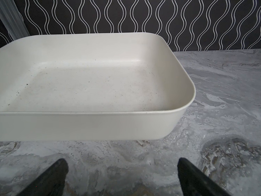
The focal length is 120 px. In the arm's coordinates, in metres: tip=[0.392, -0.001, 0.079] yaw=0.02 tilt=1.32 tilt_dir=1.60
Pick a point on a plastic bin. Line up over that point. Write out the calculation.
Plastic bin: at (84, 87)
Going straight down, the gripper lands at: (124, 190)
Offset right in the picture ≈ -0.091 m
Offset up in the picture ≈ 0.191 m
Picture right, in the arm's axes = (cos(yaw), sin(yaw)) = (cos(0.02), sin(0.02)) = (1.000, 0.020)
Picture up, in the arm's axes = (-sin(yaw), cos(yaw)) = (-0.020, 1.000)
Move = offset right · picture right + offset up · picture up = -0.091 · (1.000, 0.020) + 0.191 · (-0.020, 1.000) = (-0.095, 0.189) m
Target = tip + move = (0.392, -0.001) + (-0.095, 0.189) = (0.297, 0.188) m
Distance to move = √((-0.095)² + 0.189²) = 0.212 m
Lined up already (within 0.02 m)? 0.212 ≥ 0.02, so no
